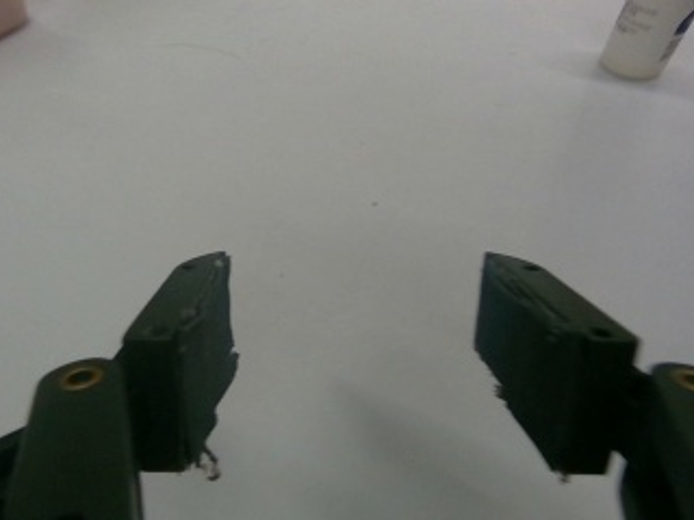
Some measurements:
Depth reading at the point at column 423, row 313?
From the viewpoint of this photo, the point at column 423, row 313 is 16.2 centimetres away.

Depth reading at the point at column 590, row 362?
From the viewpoint of this photo, the point at column 590, row 362 is 6.9 centimetres away.

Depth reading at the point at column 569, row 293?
From the viewpoint of this photo, the point at column 569, row 293 is 8.4 centimetres away.

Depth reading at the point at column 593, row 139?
From the viewpoint of this photo, the point at column 593, row 139 is 22.9 centimetres away.

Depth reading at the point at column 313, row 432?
From the viewpoint of this photo, the point at column 313, row 432 is 13.4 centimetres away.

